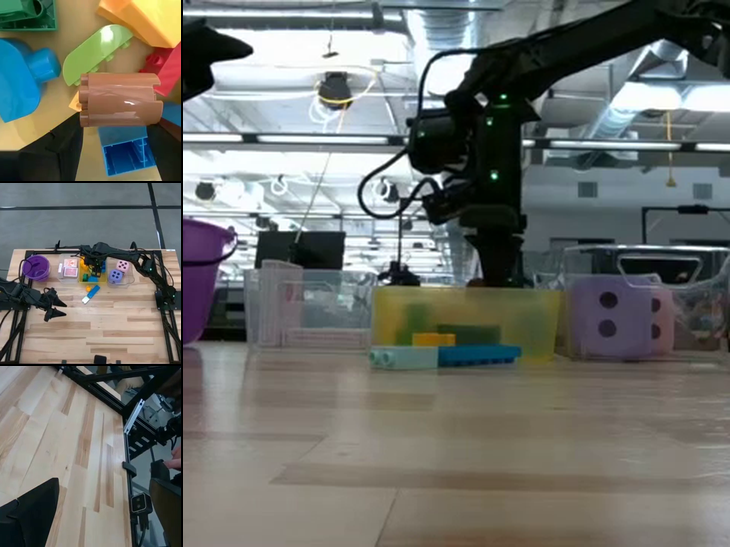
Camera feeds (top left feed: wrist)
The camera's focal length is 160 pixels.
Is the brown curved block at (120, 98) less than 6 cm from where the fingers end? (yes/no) Yes.
